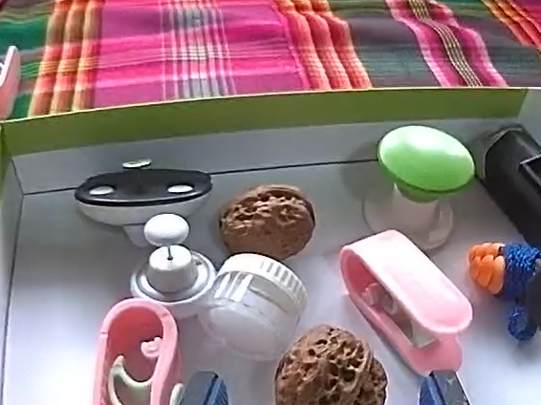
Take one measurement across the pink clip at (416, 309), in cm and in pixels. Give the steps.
Physical size ≈ 4.7 cm
Edge pixels: (351, 243), (462, 356)
Apparent size = √((462 − 351)² + (356 − 243)²) = 158 px
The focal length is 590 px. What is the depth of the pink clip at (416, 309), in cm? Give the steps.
Depth = focal length × physical size / apparent size = 590 × 4.7 / 158 = 17.6 cm
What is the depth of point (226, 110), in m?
0.197
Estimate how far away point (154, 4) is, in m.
0.306
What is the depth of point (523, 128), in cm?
23.7
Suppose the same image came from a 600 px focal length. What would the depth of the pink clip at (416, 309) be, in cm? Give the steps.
Depth = focal length × physical size / apparent size = 600 × 4.7 / 158 = 17.8 cm
